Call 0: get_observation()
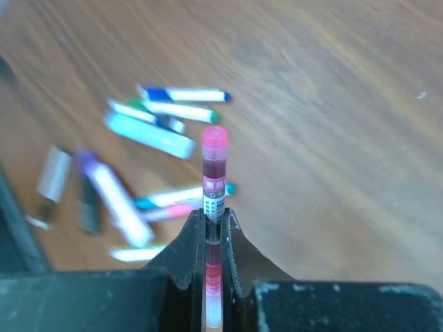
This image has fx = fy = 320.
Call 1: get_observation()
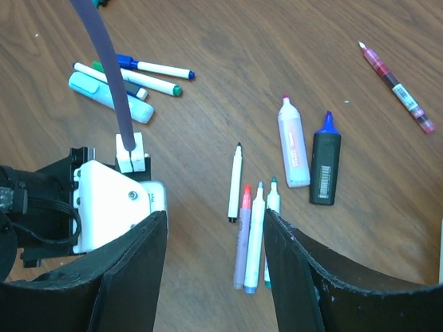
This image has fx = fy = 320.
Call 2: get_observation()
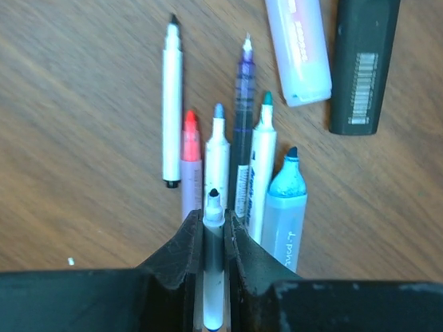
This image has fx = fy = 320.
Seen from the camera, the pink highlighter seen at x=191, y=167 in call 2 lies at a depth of 17 cm.
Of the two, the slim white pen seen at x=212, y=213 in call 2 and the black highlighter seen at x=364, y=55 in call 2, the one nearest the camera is the slim white pen.
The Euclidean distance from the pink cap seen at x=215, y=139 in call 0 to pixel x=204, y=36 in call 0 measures 29 cm.
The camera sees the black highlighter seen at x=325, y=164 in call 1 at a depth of 32 cm.
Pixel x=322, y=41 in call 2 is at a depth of 15 cm.
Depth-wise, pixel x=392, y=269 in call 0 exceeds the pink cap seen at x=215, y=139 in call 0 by 14 cm.
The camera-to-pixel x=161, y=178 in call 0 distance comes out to 36 cm.
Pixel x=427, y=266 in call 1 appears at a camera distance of 29 cm.
